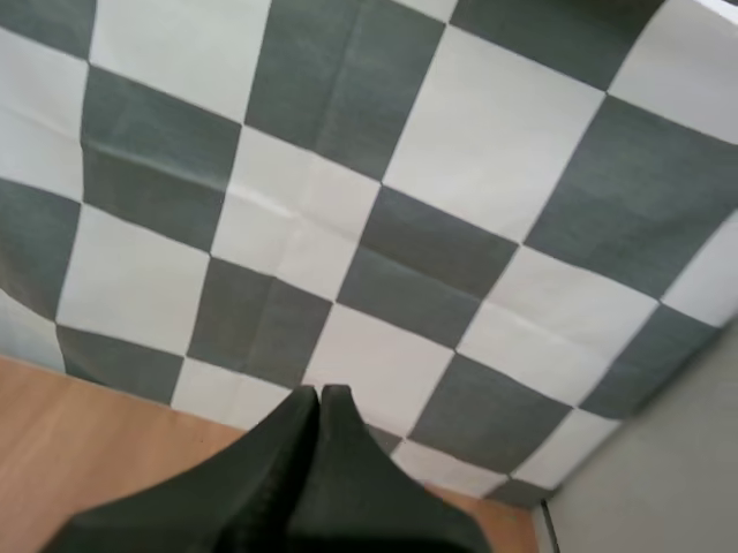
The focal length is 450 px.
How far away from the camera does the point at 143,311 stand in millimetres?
552

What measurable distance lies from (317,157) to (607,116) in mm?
272

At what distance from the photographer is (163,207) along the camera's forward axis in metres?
0.488

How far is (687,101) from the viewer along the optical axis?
0.384 meters

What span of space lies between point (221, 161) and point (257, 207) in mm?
58

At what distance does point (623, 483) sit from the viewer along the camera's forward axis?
1.727 ft

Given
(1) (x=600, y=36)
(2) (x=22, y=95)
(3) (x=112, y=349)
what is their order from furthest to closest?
(3) (x=112, y=349) → (2) (x=22, y=95) → (1) (x=600, y=36)

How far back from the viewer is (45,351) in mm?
580

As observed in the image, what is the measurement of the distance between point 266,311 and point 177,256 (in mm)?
121

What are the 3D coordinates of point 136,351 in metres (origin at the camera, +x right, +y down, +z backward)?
(-0.305, 0.092, -0.577)

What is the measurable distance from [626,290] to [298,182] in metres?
0.360

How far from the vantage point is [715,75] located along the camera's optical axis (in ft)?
1.226

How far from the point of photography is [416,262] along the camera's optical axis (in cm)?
48.7

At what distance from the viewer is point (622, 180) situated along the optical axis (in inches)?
16.40

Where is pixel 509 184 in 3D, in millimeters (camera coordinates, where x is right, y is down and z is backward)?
(134, -94, -436)

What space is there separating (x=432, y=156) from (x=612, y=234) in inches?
7.63

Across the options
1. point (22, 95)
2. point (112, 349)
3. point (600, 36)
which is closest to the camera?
point (600, 36)

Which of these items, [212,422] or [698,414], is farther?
[212,422]

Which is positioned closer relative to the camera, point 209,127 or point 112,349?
point 209,127

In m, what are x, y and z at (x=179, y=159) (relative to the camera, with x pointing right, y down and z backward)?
(-0.200, -0.126, -0.461)

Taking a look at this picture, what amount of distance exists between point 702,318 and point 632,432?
161mm

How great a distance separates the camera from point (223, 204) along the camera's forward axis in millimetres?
481
